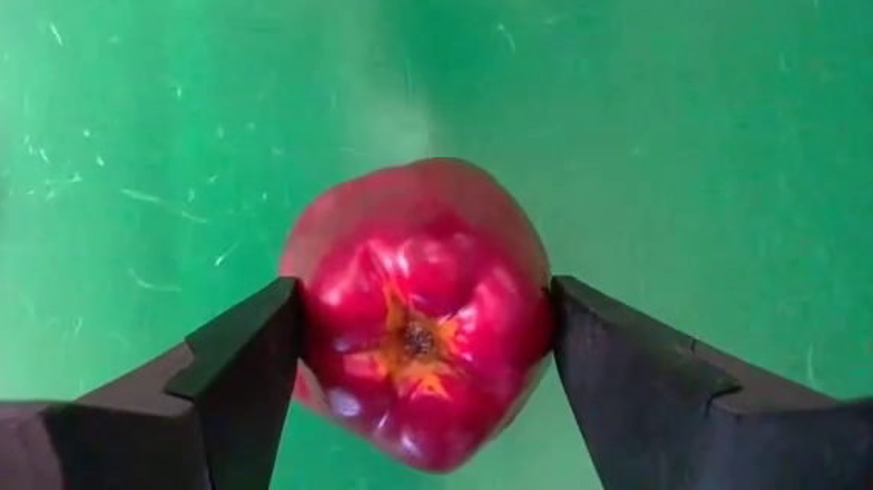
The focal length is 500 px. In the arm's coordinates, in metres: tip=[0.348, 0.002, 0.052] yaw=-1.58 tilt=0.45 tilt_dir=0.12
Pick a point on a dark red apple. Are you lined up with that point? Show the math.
Dark red apple: at (418, 313)
Where the gripper would land: (429, 304)
Error right in the image ≈ -0.003 m
Error up in the image ≈ 0.000 m
Image right, in the arm's axes = (cos(yaw), sin(yaw)) = (cos(-1.58), sin(-1.58)) = (-0.009, -1.000)
Image up, in the arm's axes = (-sin(yaw), cos(yaw)) = (1.000, -0.009)
Move = error right × image right + error up × image up = -0.003 × (-0.009, -1.000) + 0.000 × (1.000, -0.009) = (0.000, 0.003) m
Goal = tip + move = (0.348, 0.002) + (0.000, 0.003) = (0.348, 0.005) m
Distance to move = √(0.000² + 0.003²) = 0.003 m
Lined up (within 0.02 m)? 0.003 < 0.02, so yes
